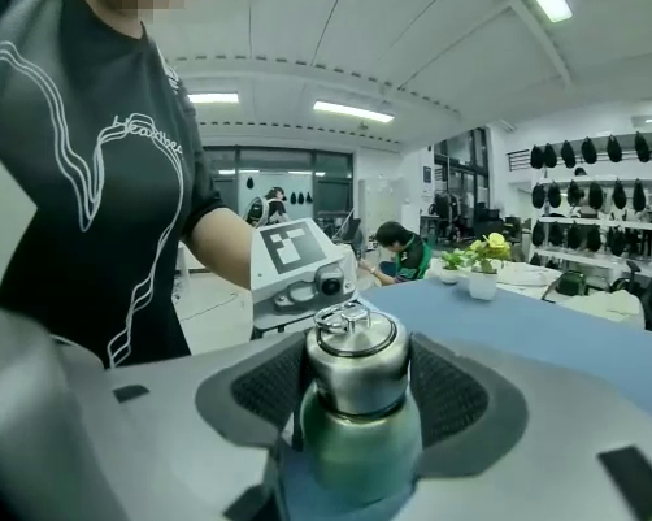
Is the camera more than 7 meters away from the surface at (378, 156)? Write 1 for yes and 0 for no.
0

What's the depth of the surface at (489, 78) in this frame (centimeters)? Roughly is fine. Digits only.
129

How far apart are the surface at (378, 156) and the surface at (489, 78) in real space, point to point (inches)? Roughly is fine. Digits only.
113

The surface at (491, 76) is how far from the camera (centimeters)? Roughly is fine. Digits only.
123

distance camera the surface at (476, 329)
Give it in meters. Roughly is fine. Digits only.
0.27

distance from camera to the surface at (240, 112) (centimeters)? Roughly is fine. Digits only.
274

